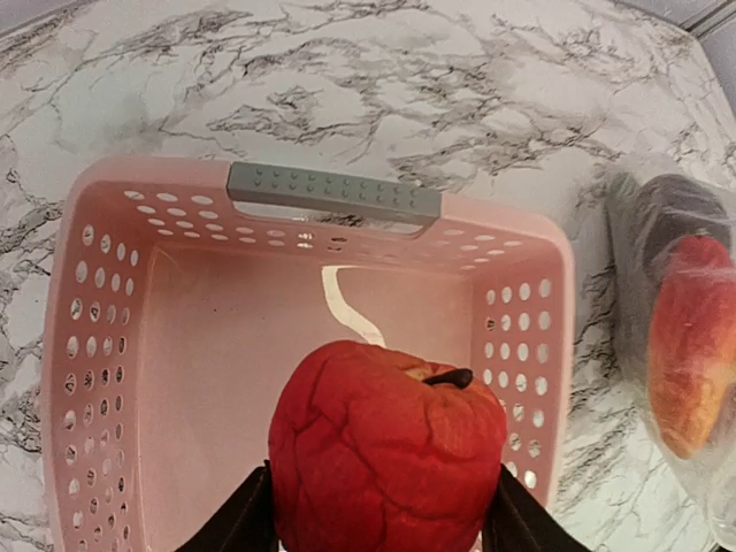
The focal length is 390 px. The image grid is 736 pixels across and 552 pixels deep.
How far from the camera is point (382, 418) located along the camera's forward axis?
0.070 metres

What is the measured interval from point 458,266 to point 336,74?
0.151m

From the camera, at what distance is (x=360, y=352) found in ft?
0.275

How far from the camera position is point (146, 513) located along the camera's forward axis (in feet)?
0.565

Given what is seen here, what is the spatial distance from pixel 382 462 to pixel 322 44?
264 mm

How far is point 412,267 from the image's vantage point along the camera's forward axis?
219 millimetres

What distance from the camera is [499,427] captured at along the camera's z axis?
3.04 inches

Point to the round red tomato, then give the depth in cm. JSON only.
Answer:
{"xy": [385, 451], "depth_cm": 6.7}

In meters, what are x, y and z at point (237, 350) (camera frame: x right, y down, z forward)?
(-0.074, 0.036, 0.198)

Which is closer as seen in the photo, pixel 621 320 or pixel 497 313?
pixel 497 313

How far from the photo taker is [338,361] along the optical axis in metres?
0.081

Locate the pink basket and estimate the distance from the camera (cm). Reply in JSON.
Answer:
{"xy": [71, 345], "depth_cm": 12.2}

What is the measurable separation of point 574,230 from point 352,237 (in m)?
0.182

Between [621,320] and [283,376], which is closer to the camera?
[283,376]

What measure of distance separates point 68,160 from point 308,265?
176mm

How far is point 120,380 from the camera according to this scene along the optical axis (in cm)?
16.5

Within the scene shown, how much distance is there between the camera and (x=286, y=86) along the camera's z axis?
225 millimetres

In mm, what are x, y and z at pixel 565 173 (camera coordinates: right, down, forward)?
(146, -85, 267)

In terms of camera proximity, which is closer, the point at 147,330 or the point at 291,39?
the point at 147,330
